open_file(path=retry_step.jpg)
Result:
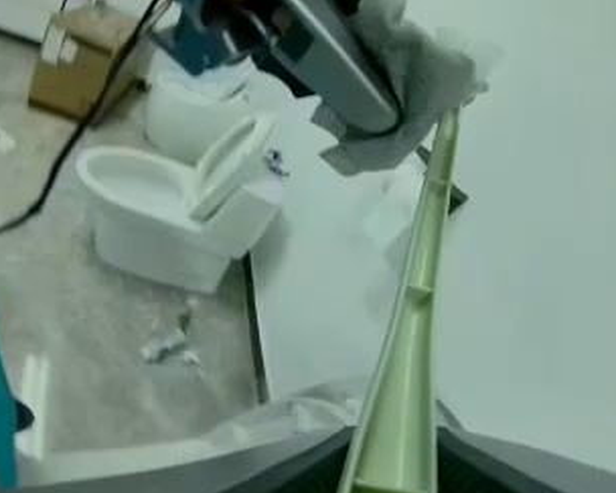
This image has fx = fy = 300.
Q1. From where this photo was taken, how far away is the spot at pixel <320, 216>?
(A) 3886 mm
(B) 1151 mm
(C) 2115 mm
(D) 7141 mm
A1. (B) 1151 mm

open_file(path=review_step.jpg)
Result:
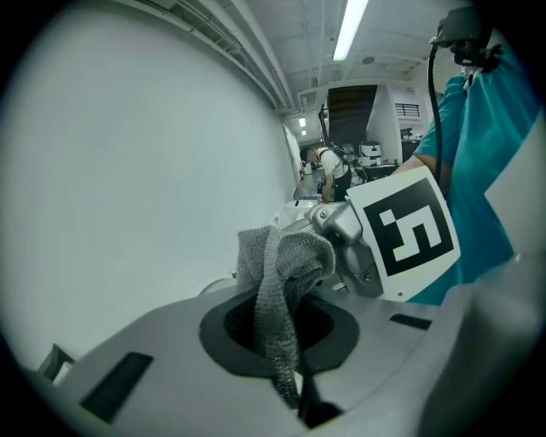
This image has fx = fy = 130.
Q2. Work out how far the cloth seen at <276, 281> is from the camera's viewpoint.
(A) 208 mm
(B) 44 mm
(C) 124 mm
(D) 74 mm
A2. (D) 74 mm

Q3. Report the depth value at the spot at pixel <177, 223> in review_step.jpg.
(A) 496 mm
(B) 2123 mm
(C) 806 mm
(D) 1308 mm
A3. (A) 496 mm

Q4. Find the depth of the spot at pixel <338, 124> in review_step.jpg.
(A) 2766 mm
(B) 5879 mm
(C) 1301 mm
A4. (A) 2766 mm

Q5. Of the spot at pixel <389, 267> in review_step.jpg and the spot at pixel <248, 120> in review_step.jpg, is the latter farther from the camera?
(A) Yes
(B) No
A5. (A) Yes

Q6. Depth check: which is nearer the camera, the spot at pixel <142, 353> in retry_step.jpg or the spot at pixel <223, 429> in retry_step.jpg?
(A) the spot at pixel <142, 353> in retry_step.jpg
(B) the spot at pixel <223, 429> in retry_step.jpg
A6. (B) the spot at pixel <223, 429> in retry_step.jpg

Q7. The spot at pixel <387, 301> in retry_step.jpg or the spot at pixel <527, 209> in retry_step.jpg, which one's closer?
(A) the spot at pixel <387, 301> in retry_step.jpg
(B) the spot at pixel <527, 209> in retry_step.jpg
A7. (B) the spot at pixel <527, 209> in retry_step.jpg

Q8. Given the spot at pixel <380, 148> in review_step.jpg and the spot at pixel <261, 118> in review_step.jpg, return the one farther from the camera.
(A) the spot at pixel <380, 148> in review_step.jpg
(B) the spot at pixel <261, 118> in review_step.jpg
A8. (A) the spot at pixel <380, 148> in review_step.jpg

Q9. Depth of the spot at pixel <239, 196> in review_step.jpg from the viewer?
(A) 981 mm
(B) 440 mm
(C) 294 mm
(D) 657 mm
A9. (A) 981 mm

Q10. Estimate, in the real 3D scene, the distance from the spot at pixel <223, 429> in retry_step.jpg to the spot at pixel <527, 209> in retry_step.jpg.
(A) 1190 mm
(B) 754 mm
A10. (B) 754 mm

